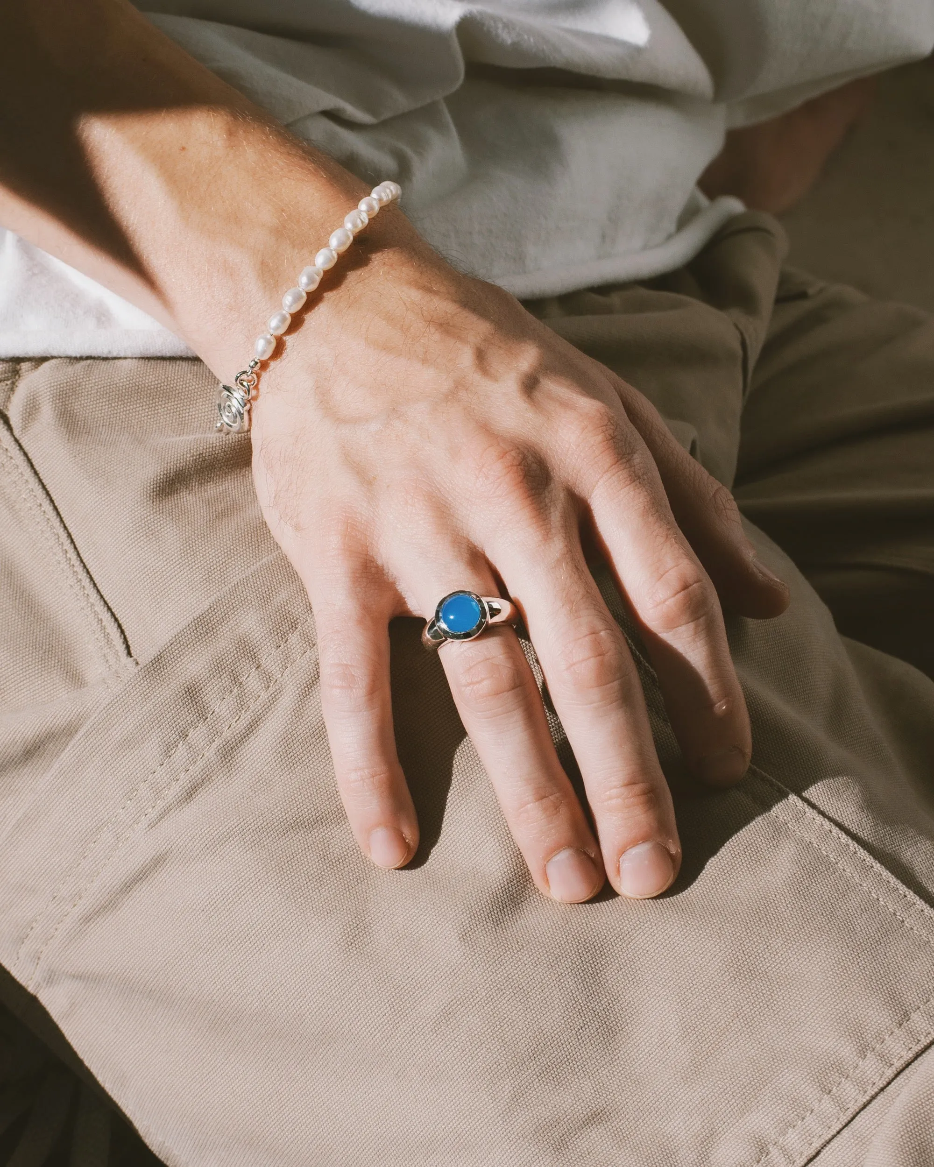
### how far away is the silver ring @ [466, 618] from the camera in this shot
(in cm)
It's about 27.4cm away.

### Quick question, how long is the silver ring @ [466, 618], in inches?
around 0.8in

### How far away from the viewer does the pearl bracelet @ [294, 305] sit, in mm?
I'd say 305mm.

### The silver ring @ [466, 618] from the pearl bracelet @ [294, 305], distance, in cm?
Looks like 9.1cm.

